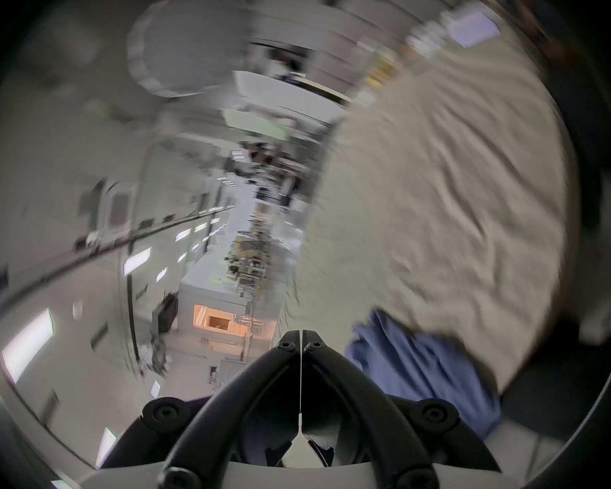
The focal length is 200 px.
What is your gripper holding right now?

Nothing

Estimate depth: the spot at x=423, y=368. [metres]

0.24

What's the spatial distance between the spot at x=423, y=368 and the point at x=301, y=148, in metres?

4.03

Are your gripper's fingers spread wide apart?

No, the fingertips are closed together.

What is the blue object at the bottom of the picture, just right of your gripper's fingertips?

A crumpled piece of cloth

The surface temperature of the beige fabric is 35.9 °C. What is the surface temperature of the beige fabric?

The beige fabric's surface temperature is 35.9 °C.

